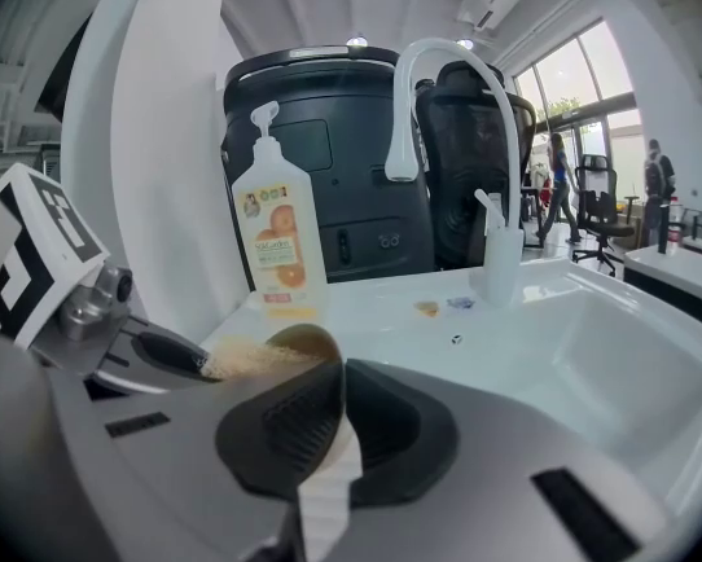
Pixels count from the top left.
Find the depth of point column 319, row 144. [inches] 15.0 inches or so.
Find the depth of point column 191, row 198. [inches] 9.8 inches or so.
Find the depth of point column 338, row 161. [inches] 15.7 inches or so.
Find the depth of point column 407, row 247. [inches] 19.5 inches or so.
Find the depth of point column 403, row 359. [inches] 10.4 inches or so.
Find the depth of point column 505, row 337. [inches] 10.2 inches or so.
